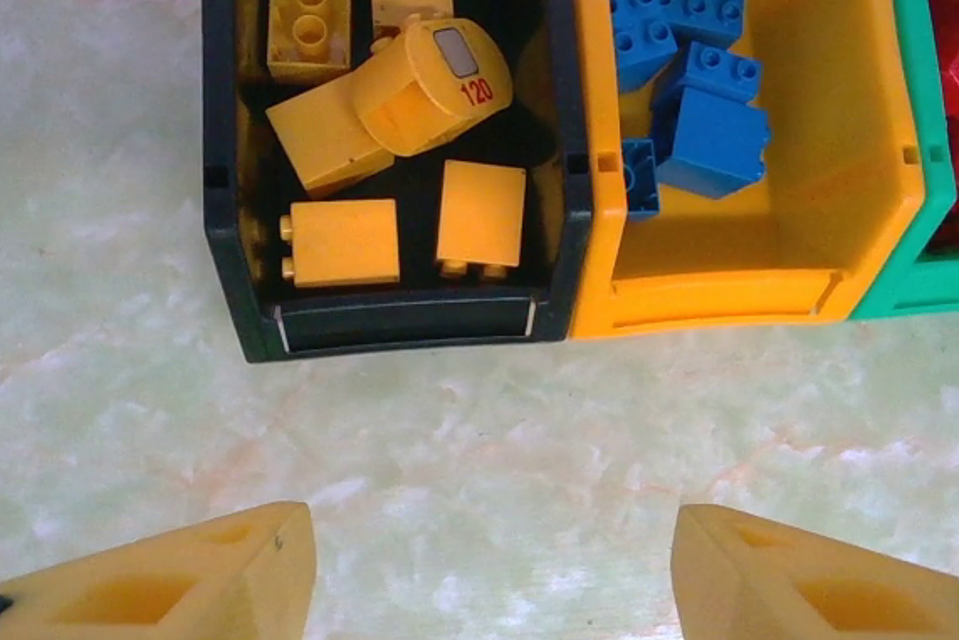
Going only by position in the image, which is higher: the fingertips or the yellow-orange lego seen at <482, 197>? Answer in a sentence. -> The yellow-orange lego seen at <482, 197> is higher in the image.
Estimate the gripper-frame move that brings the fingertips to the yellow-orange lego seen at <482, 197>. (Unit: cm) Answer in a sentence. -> The gripper should go 0.5 centimeters to the left, 2.1 centimeters down and 16.9 centimeters forward.
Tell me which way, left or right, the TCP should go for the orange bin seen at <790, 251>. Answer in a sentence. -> Horizontally, the orange bin seen at <790, 251> is offset from the gripper to the right.
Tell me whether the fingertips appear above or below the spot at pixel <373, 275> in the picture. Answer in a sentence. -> The fingertips appear below the spot at pixel <373, 275> in the picture.
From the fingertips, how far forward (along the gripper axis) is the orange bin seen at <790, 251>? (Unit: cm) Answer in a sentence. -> Measured along the approach axis, the fingertips are short of the orange bin seen at <790, 251> by 19.7 centimeters.
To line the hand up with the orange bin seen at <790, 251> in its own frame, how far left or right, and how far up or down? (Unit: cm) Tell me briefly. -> It's 13.1 centimeters to the right and 5.6 centimeters down.
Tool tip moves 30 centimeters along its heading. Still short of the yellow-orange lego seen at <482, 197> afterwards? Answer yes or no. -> no
